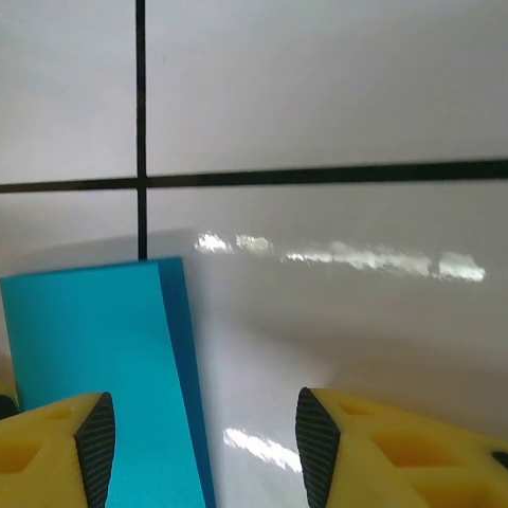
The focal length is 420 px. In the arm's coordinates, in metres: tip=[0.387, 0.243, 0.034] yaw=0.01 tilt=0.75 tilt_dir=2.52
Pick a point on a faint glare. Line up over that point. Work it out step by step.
Faint glare: pixel (268, 450)
Going straight down, the gripper lands at: (253, 385)
Error right in the picture ≈ 0.004 m
Error up in the picture ≈ -0.017 m
Picture right, in the arm's axes = (cos(yaw), sin(yaw)) = (cos(0.01), sin(0.01)) = (1.000, 0.010)
Picture up, in the arm's axes = (-sin(yaw), cos(yaw)) = (-0.010, 1.000)
Move = error right × picture right + error up × picture up = 0.004 × (1.000, 0.010) + (-0.017) × (-0.010, 1.000) = (0.004, -0.017) m
Target = tip + move = (0.387, 0.243) + (0.004, -0.017) = (0.391, 0.226) m
Length of the move = √(0.004² + (-0.017)²) = 0.017 m
Lined up already (within 0.02 m)? 0.017 < 0.02, so yes
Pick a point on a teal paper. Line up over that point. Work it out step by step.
Teal paper: pixel (106, 328)
Going straight down, the gripper lands at: (253, 385)
Error right in the picture ≈ -0.046 m
Error up in the picture ≈ 0.011 m
Picture right, in the arm's axes = (cos(yaw), sin(yaw)) = (cos(0.01), sin(0.01)) = (1.000, 0.010)
Picture up, in the arm's axes = (-sin(yaw), cos(yaw)) = (-0.010, 1.000)
Move = error right × picture right + error up × picture up = -0.046 × (1.000, 0.010) + 0.011 × (-0.010, 1.000) = (-0.046, 0.011) m
Target = tip + move = (0.387, 0.243) + (-0.046, 0.011) = (0.341, 0.254) m
Length of the move = √((-0.046)² + 0.011²) = 0.047 m
Lined up already (within 0.02 m)? 0.047 ≥ 0.02, so no
